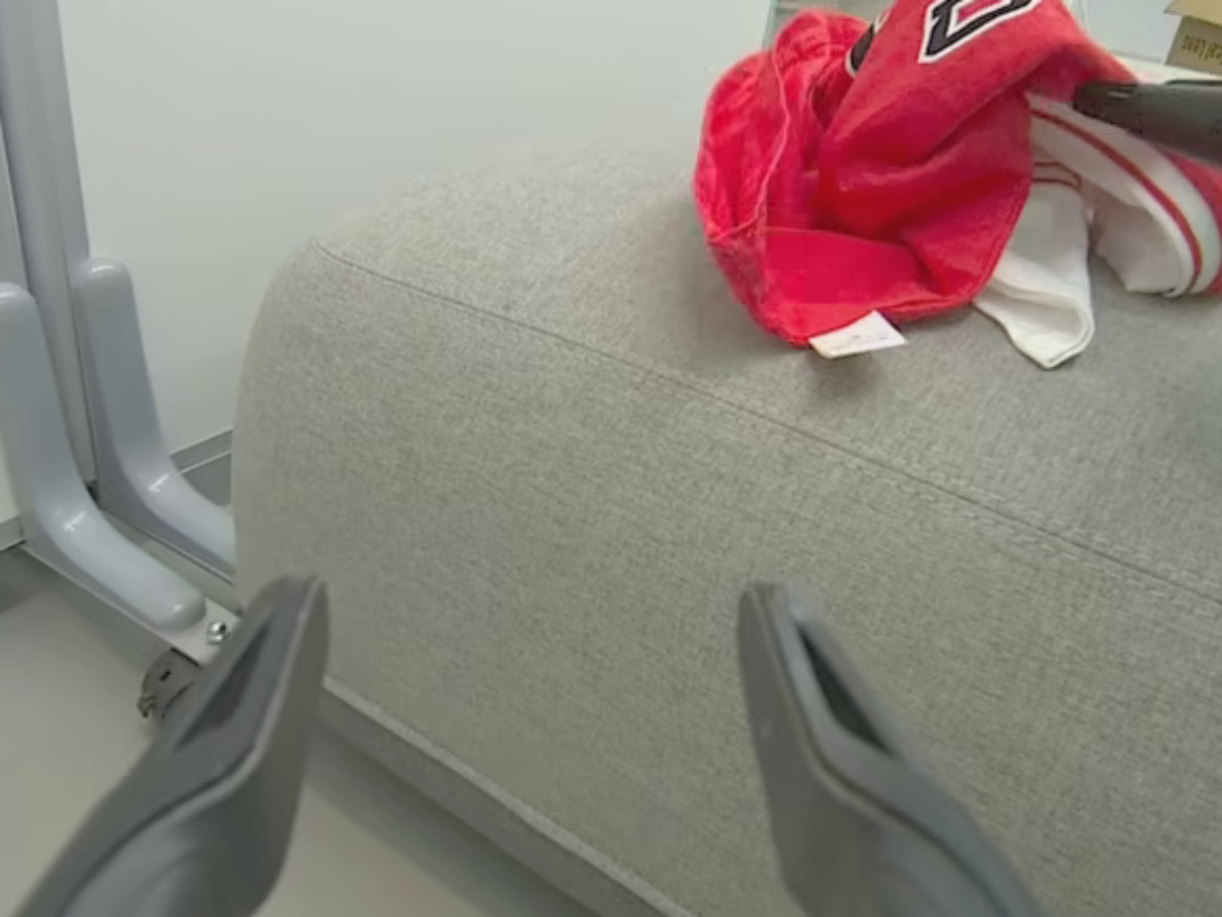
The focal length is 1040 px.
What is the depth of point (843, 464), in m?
0.346
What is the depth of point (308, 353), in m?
0.467
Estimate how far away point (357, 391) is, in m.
0.449
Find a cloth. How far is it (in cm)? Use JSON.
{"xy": [917, 192], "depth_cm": 37.5}
